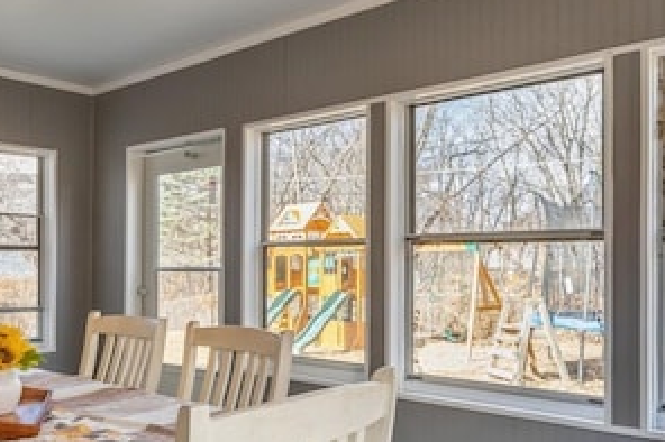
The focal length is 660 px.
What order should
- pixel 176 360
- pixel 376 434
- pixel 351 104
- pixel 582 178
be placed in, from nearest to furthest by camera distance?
pixel 376 434 → pixel 582 178 → pixel 351 104 → pixel 176 360

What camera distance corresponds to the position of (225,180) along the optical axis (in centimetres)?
388

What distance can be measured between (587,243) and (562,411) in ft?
2.23

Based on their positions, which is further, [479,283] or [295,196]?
[295,196]

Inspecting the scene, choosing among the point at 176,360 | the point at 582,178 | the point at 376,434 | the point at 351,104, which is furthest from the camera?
the point at 176,360

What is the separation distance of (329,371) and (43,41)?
98.6 inches

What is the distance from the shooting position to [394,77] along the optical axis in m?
3.23

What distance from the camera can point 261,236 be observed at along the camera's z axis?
12.5ft

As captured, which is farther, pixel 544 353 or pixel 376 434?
pixel 544 353

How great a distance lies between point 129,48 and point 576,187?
2673 mm

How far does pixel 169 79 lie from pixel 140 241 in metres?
1.10

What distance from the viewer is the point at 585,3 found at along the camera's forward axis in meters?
2.74

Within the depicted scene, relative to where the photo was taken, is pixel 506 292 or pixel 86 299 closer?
pixel 506 292

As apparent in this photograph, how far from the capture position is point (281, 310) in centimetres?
367

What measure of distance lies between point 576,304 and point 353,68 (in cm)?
155

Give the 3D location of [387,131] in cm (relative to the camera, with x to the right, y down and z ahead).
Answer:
(25, -42, 323)

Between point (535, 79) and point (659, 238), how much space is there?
2.71 ft

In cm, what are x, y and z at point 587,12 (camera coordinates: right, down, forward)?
(96, -79, 273)

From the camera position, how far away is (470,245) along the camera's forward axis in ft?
9.96

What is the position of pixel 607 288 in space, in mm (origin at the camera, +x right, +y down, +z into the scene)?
(1035, 268, 2600)

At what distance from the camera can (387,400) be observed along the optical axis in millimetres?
1150

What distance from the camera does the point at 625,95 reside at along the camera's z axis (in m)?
2.62

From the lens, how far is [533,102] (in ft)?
9.60
